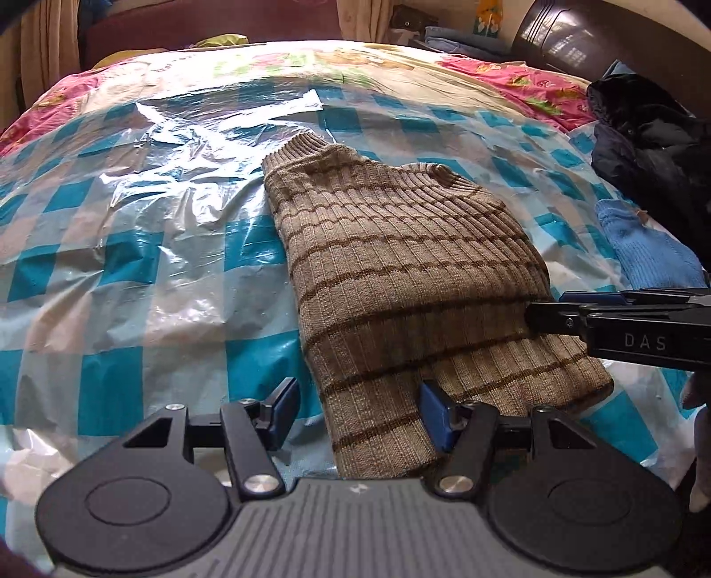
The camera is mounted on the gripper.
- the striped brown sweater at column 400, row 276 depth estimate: 18 cm
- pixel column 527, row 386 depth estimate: 17 cm
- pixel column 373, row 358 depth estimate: 16 cm
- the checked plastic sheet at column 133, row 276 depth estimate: 21 cm
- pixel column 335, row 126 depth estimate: 38 cm
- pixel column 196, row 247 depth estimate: 24 cm
